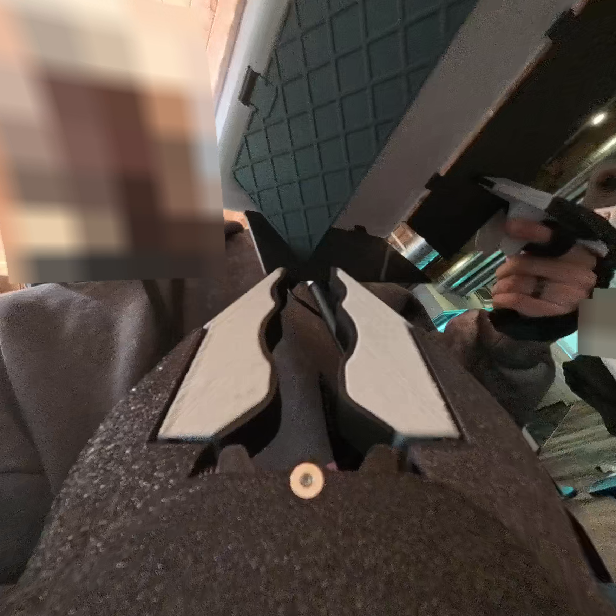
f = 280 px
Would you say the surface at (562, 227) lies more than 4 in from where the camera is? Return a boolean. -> True
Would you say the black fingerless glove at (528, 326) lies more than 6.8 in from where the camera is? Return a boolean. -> True
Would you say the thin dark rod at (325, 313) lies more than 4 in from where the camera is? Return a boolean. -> True
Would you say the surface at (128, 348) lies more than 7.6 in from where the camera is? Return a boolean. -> True
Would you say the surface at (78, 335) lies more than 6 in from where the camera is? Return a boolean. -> True
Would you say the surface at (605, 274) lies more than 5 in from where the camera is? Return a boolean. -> True
